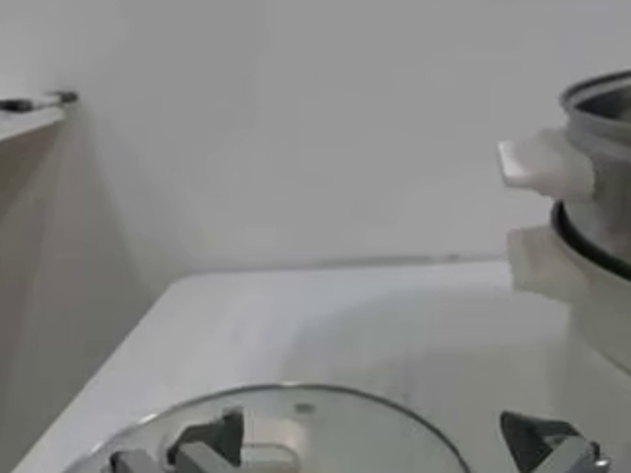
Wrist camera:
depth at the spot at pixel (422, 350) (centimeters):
54.3
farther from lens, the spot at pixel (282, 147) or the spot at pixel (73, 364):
spot at pixel (73, 364)
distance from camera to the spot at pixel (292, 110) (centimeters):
68.4
